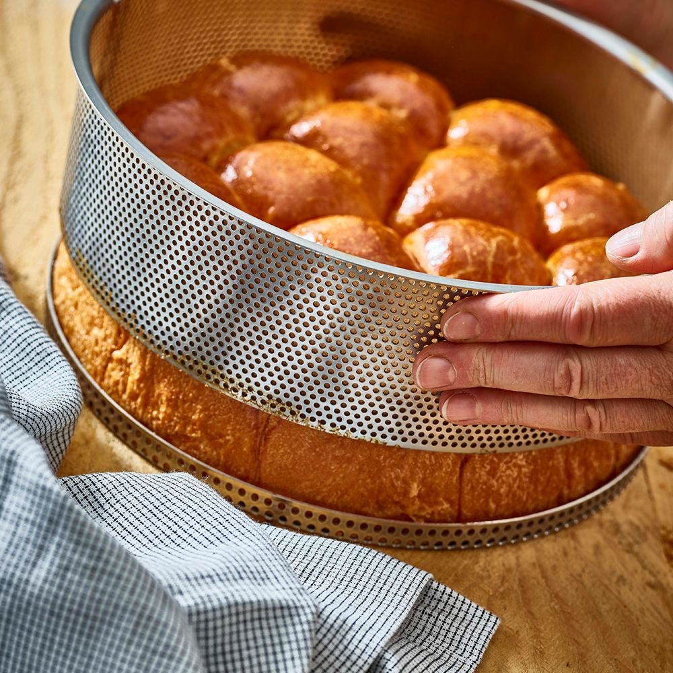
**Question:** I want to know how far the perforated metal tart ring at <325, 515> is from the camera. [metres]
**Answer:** 0.475 metres

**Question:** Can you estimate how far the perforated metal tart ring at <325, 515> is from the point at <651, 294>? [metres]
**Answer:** 0.139 metres

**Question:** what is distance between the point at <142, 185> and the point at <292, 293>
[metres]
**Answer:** 0.064 metres

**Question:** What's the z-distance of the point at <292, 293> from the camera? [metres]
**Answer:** 0.439 metres

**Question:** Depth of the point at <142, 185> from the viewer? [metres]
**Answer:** 0.452 metres

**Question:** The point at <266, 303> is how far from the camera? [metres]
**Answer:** 0.446 metres

